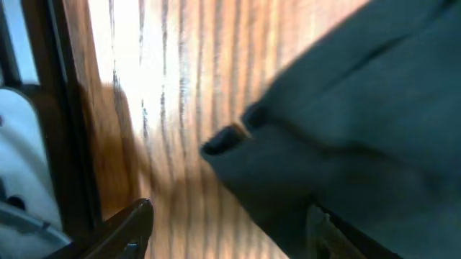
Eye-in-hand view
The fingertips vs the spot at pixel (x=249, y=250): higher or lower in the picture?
higher
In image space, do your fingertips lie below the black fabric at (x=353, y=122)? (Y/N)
Y
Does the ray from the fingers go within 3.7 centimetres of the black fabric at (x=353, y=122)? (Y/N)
N
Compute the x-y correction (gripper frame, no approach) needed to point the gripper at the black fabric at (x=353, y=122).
right 4.8 centimetres; up 3.5 centimetres
